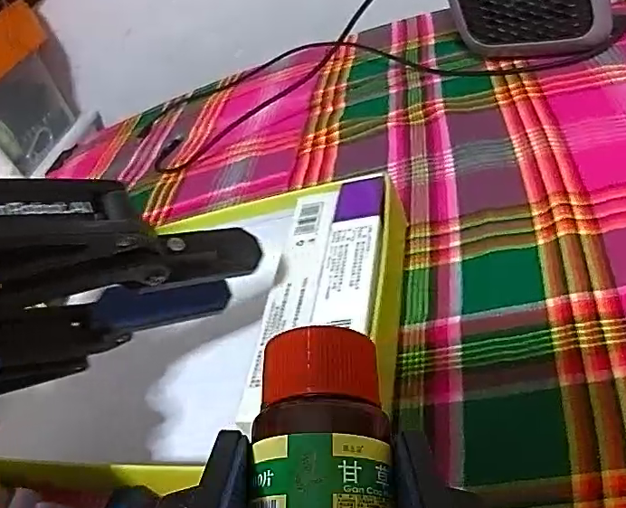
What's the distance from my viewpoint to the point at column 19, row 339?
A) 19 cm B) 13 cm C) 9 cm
A
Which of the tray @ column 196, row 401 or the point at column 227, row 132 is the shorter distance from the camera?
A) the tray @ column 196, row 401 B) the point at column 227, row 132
A
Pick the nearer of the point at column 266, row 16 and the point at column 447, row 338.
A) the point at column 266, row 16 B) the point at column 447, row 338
B
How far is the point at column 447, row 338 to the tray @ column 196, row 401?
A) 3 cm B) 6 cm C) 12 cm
C
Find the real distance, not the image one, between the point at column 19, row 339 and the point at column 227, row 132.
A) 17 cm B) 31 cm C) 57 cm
B
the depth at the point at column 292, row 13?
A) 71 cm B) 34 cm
A
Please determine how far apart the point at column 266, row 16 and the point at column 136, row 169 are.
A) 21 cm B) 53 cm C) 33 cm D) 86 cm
C
